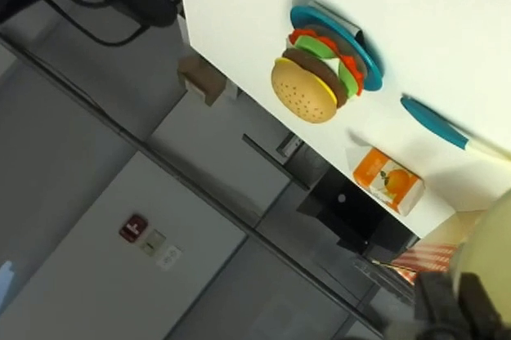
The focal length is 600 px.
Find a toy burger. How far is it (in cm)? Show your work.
Location: (325, 69)
Endpoints: (273, 87), (361, 32)
Size in the image = sqrt((361 - 273)^2 + (87 - 32)^2) = 104 px
Actual size ≈ 8.5 cm
Depth = focal length * actual size / size in the image = 600 * 8.5 / 104 = 49.0 cm
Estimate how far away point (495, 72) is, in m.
0.38
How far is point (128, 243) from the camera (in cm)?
270.3
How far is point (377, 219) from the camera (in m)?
2.44
